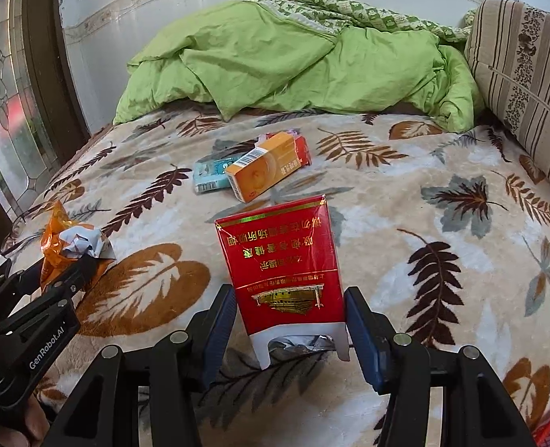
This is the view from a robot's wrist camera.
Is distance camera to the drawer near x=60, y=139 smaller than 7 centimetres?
I can't find the drawer in this picture.
